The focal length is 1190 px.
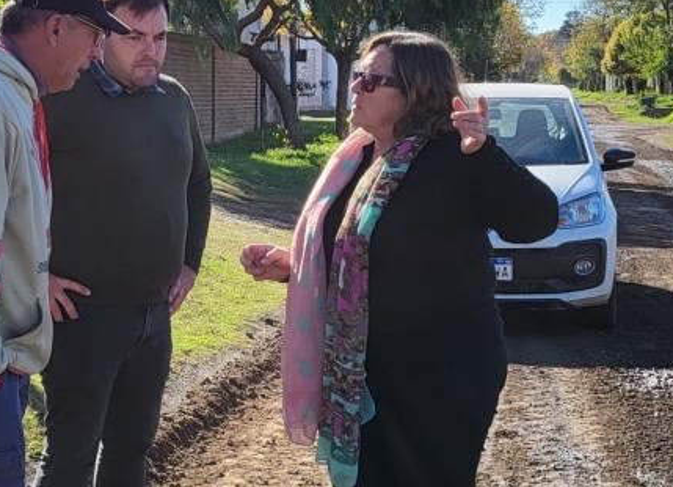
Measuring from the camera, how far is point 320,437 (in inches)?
133

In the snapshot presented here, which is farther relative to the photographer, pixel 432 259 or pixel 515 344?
pixel 515 344

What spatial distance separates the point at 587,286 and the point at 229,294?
9.16 ft

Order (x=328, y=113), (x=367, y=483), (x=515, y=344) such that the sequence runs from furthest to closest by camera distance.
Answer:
(x=328, y=113), (x=515, y=344), (x=367, y=483)

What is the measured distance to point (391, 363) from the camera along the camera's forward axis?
325 centimetres

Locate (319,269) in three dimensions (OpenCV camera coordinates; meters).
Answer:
(-0.05, 0.07, 3.37)

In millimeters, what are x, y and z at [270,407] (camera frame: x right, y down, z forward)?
(-376, 927, 6801)

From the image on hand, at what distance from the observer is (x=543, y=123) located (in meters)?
9.92

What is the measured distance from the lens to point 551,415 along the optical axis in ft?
21.5

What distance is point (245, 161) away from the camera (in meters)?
21.2

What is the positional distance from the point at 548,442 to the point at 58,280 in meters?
3.25

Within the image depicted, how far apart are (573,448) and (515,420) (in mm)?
538

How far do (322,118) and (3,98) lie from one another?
40.5 metres

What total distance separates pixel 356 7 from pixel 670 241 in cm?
1045

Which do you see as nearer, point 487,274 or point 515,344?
point 487,274

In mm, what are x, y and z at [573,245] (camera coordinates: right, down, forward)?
(1641, 11, 8433)

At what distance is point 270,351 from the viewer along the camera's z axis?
26.4 ft

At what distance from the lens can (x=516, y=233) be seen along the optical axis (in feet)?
10.4

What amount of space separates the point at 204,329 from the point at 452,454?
512 cm

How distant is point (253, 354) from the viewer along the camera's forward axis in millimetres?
7826

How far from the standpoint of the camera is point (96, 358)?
11.8 feet

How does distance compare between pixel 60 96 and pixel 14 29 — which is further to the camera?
pixel 60 96

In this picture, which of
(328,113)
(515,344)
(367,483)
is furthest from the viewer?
(328,113)
